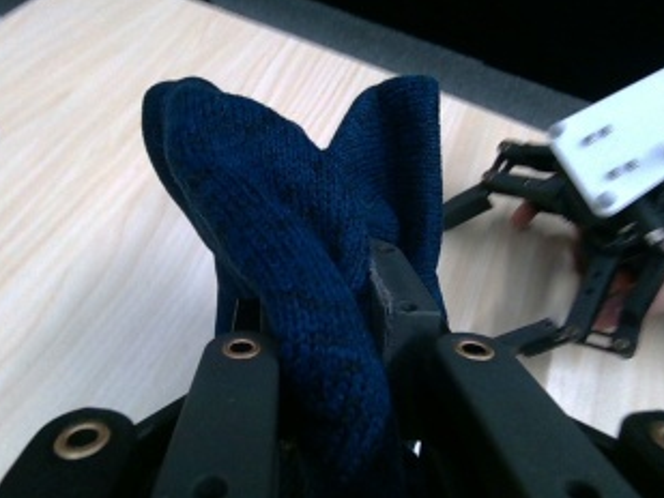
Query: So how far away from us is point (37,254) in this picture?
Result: Approximately 279 mm.
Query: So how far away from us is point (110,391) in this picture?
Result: Approximately 244 mm.
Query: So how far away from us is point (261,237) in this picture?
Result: Approximately 85 mm.
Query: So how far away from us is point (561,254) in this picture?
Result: Approximately 353 mm.
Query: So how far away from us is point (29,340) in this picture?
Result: Approximately 250 mm.
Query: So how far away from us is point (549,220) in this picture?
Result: Approximately 368 mm.
